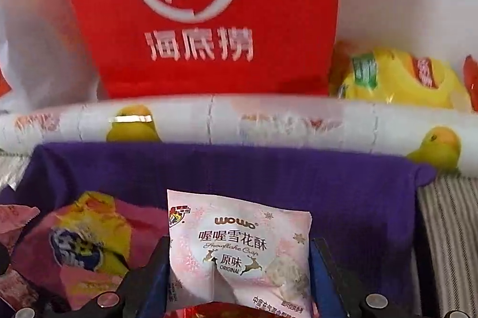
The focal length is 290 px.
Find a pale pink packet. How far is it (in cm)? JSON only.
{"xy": [238, 252], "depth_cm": 10.0}
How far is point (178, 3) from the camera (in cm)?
19.5
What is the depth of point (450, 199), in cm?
21.4
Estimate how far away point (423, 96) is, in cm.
24.1
